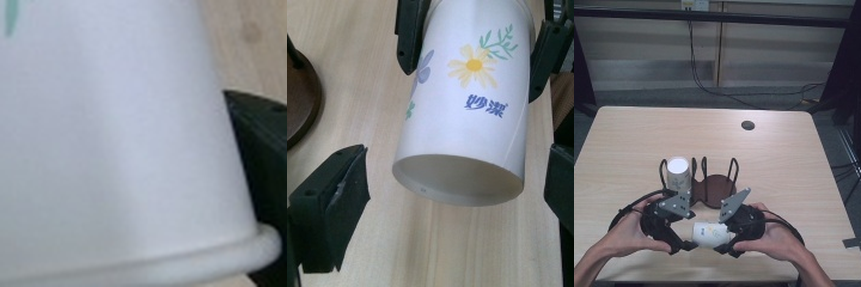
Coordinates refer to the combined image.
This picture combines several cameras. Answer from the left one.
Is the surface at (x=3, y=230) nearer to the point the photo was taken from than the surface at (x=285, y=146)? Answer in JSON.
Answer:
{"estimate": true}
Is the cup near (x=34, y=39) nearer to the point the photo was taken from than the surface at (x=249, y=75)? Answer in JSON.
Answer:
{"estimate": true}
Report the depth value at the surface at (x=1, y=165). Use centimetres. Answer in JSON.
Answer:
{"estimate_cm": 5.5}
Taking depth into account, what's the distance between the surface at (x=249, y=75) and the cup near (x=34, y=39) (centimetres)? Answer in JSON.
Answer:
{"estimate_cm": 12.7}
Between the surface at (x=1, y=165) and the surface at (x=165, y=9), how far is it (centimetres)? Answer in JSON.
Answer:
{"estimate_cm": 2.5}
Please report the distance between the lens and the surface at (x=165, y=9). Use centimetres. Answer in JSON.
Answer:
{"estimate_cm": 6.5}
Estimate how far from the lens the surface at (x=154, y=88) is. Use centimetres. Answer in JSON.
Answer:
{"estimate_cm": 6.1}
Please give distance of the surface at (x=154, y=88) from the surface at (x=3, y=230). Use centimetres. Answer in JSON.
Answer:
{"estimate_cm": 2.0}
